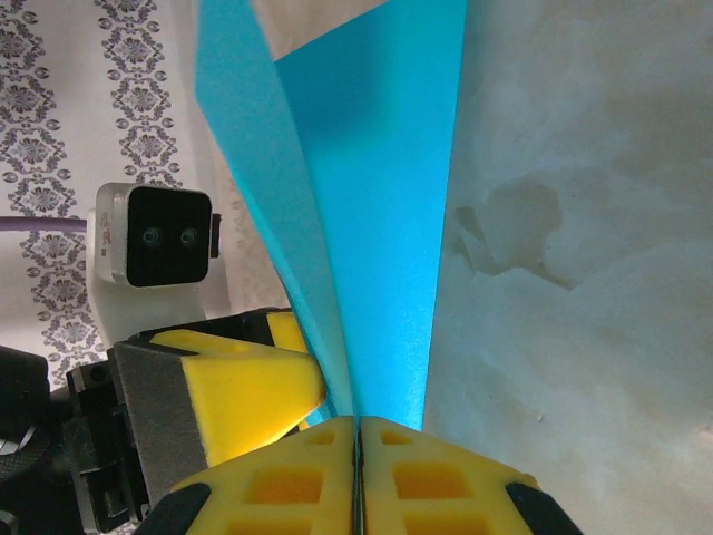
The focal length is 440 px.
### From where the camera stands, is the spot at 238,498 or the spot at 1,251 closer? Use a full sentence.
Weighing the spot at 238,498 against the spot at 1,251 for camera distance, the nearer is the spot at 238,498.

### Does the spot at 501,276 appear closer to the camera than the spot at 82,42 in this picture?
Yes.

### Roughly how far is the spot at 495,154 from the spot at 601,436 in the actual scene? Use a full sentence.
The distance from the spot at 495,154 to the spot at 601,436 is 0.077 m.

